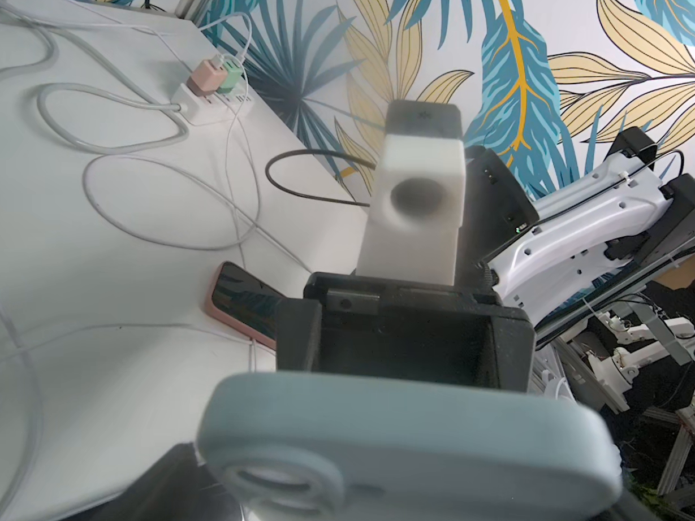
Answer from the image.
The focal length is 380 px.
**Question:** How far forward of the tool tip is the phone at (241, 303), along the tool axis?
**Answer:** Looks like 287 mm.

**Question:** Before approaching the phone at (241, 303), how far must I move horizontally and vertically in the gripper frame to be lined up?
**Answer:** Go 143 mm to the left and 160 mm down.

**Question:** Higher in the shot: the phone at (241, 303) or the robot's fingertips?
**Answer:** The phone at (241, 303) is higher in the shot.

